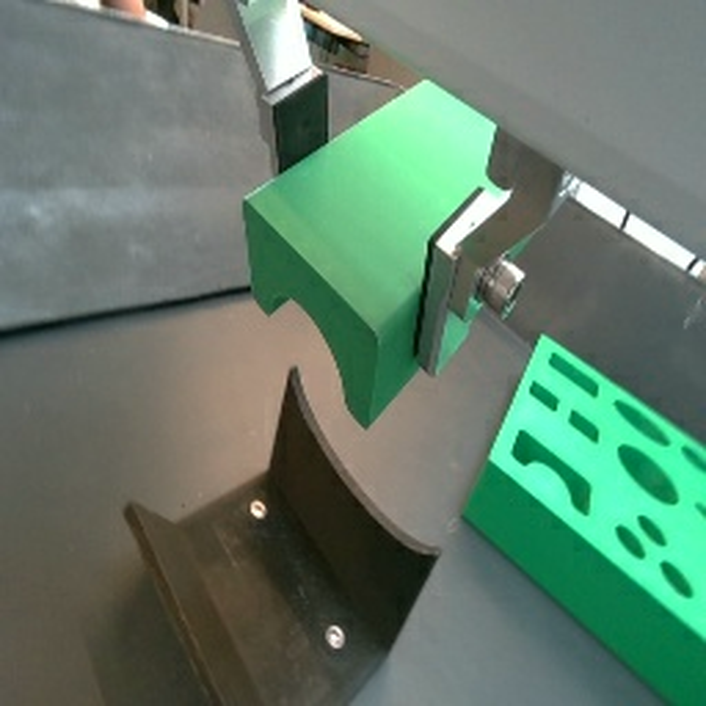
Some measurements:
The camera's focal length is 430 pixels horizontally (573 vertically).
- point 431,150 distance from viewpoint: 151 mm.
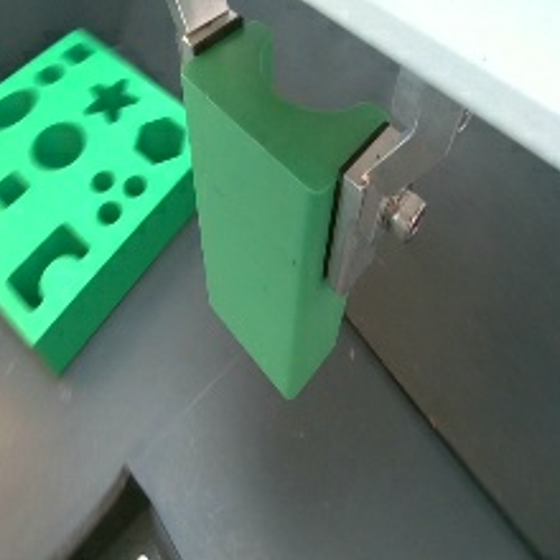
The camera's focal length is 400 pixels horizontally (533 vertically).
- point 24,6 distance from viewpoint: 450 mm.
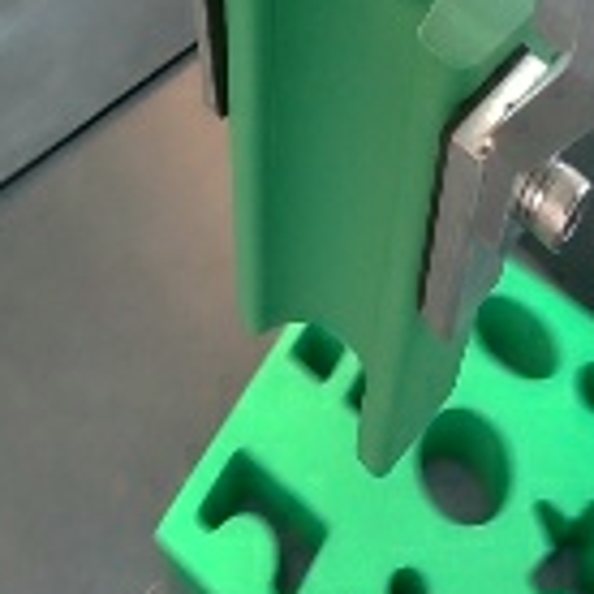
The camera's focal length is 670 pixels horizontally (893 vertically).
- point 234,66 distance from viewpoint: 156 mm.
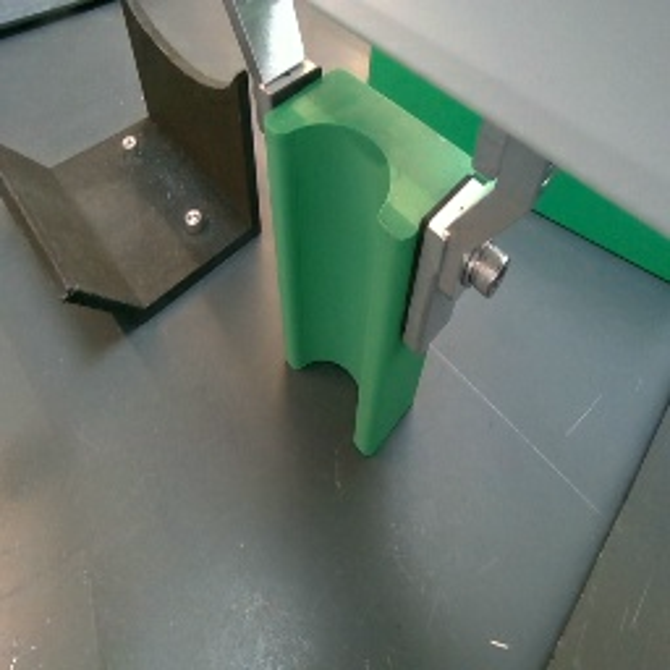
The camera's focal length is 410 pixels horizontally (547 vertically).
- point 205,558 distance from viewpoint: 162 mm.
